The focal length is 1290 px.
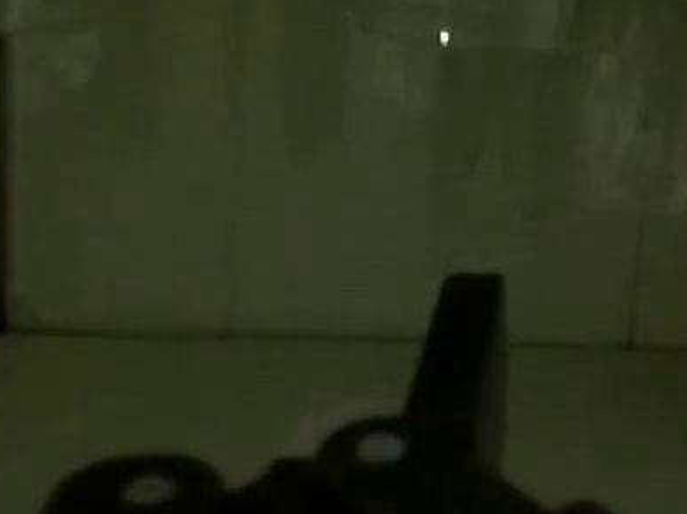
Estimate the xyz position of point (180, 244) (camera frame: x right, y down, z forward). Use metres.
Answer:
(-0.059, -0.005, 0.505)

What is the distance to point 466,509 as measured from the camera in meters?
0.10

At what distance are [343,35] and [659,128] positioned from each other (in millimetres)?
142

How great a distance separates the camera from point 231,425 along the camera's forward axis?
457mm

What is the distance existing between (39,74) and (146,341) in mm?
107

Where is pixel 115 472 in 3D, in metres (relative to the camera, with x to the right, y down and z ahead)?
(-0.018, 0.018, 0.114)

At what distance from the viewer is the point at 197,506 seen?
11.1 centimetres

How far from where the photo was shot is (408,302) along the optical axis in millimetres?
511

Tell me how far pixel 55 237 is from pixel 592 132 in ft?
0.73

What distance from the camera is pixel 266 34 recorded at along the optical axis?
473 millimetres

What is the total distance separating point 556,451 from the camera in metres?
0.44

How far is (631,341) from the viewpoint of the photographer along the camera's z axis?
0.52 meters

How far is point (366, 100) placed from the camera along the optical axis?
480 millimetres

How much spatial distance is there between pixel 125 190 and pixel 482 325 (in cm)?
37.0

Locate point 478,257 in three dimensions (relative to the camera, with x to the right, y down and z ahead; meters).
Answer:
(0.053, 0.000, 0.504)

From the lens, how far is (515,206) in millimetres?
497
